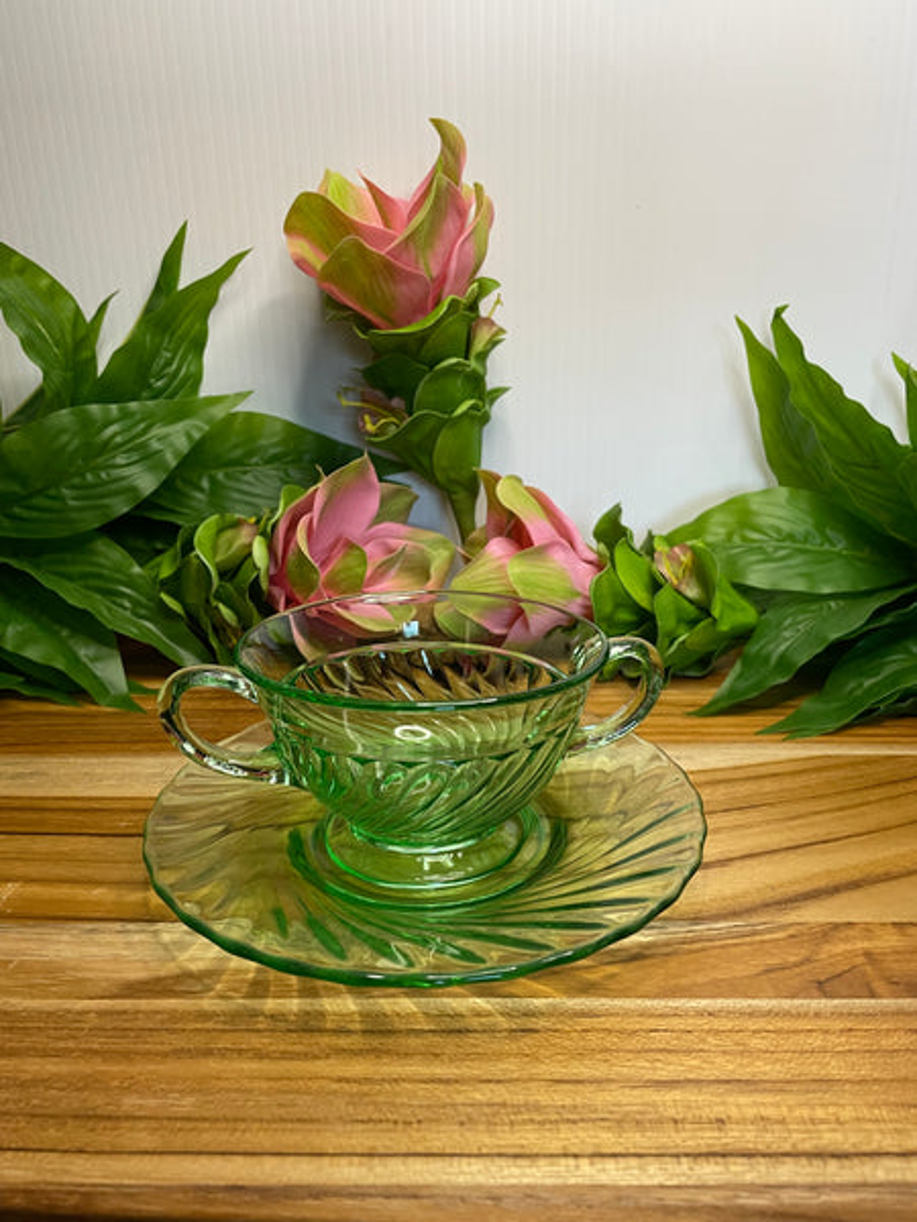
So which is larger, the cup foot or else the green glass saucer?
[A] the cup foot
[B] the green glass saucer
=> [B] the green glass saucer
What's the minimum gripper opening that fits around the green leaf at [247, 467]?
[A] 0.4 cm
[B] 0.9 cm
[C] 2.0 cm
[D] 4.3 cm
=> [D] 4.3 cm
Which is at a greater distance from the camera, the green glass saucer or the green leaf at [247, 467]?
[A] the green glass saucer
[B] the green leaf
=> [B] the green leaf
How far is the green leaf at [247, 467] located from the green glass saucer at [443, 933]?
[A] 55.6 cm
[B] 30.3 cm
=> [B] 30.3 cm
